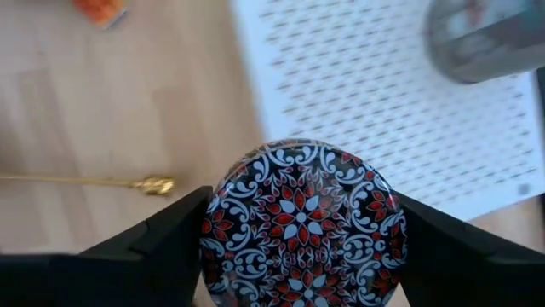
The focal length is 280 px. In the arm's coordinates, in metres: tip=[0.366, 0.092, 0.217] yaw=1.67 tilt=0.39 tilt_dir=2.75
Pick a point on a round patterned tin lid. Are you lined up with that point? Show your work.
Round patterned tin lid: pixel (303, 244)
Where the gripper would land: (298, 198)
Offset right in the picture ≈ -0.007 m
Offset up in the picture ≈ -0.008 m
Picture right, in the arm's axes = (cos(yaw), sin(yaw)) = (cos(1.67), sin(1.67)) = (-0.099, 0.995)
Picture up, in the arm's axes = (-sin(yaw), cos(yaw)) = (-0.995, -0.099)
Move = offset right * picture right + offset up * picture up = -0.007 * (-0.099, 0.995) + (-0.008) * (-0.995, -0.099) = (0.009, -0.006) m
New position = tip + move = (0.366, 0.092) + (0.009, -0.006) = (0.375, 0.086) m
Length of the move = sqrt(0.009^2 + (-0.006)^2) = 0.011 m
Lined up (within 0.02 m)? 0.011 < 0.02, so yes
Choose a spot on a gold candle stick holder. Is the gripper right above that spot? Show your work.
Gold candle stick holder: pixel (156, 184)
Where the gripper would land: (298, 198)
Offset right in the picture ≈ -0.100 m
Offset up in the picture ≈ -0.024 m, after correcting for the viewing angle (in raw pixels, the point is above the landing spot)
Picture right, in the arm's axes = (cos(yaw), sin(yaw)) = (cos(1.67), sin(1.67)) = (-0.099, 0.995)
Picture up, in the arm's axes = (-sin(yaw), cos(yaw)) = (-0.995, -0.099)
Move = offset right * picture right + offset up * picture up = -0.100 * (-0.099, 0.995) + (-0.024) * (-0.995, -0.099) = (0.034, -0.097) m
New position = tip + move = (0.366, 0.092) + (0.034, -0.097) = (0.400, -0.005) m
Length of the move = sqrt(0.034^2 + (-0.097)^2) = 0.103 m
Lined up (within 0.02 m)? 0.103 >= 0.02, so no
